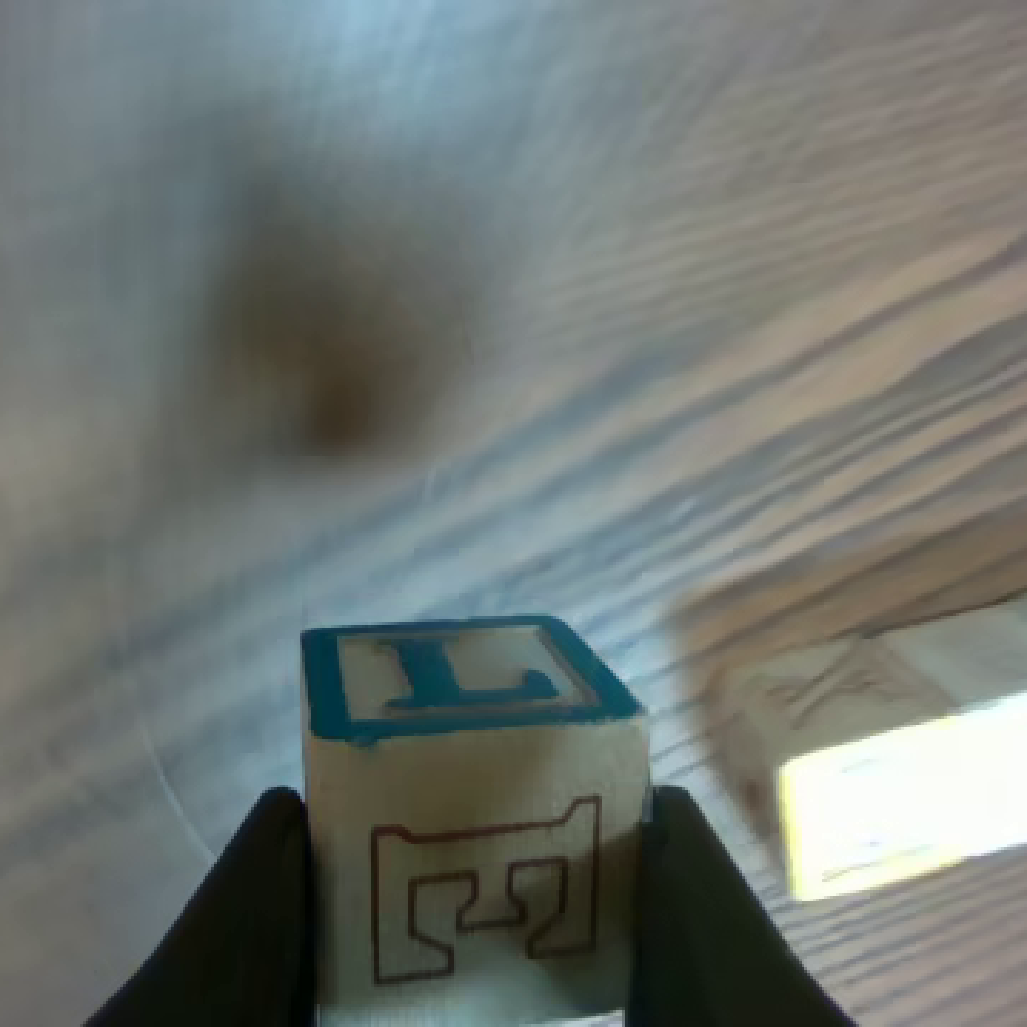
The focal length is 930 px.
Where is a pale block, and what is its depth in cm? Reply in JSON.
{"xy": [474, 723], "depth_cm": 8.1}
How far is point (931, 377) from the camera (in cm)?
15.8
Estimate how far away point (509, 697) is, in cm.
8.7
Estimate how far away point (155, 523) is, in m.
0.15
